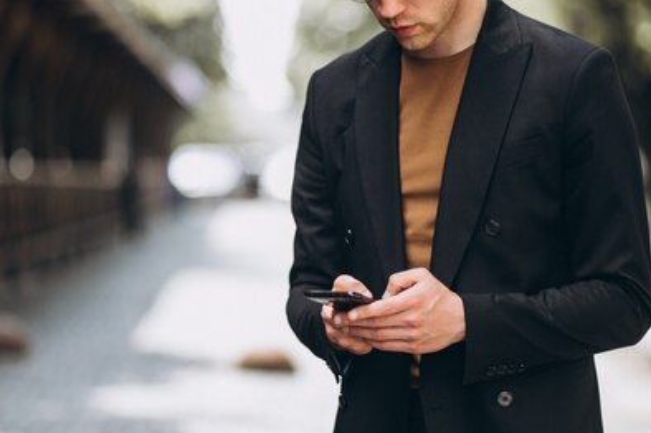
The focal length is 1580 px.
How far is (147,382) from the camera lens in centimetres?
1077

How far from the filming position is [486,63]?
2.47 metres

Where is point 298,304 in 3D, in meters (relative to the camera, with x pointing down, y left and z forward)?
(0.14, 0.04, 2.58)

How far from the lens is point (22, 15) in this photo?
18.2 meters

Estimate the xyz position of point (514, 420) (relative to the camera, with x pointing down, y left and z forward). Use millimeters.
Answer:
(312, -289, 2428)

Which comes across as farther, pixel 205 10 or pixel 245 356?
pixel 205 10

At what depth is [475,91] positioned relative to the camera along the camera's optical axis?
2.46 metres

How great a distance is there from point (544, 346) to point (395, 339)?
244 mm

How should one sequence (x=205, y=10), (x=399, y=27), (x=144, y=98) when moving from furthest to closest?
(x=205, y=10) → (x=144, y=98) → (x=399, y=27)

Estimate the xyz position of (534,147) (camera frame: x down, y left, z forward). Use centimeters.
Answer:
(-10, -32, 241)

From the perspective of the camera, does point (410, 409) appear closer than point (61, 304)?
Yes

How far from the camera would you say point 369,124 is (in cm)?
253

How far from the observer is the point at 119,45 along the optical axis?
2552cm

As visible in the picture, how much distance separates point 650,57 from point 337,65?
24.6 meters

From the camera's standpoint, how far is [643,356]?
40.9ft

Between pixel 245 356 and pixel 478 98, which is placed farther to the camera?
pixel 245 356

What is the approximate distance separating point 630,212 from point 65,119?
76.8 feet

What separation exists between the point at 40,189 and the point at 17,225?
2.04 m

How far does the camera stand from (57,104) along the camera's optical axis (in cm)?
2394

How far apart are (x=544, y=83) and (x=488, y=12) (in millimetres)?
185

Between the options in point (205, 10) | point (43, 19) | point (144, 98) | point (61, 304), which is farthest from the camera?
point (205, 10)

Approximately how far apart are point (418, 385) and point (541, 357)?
0.64 feet

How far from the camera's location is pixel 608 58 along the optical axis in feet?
8.04
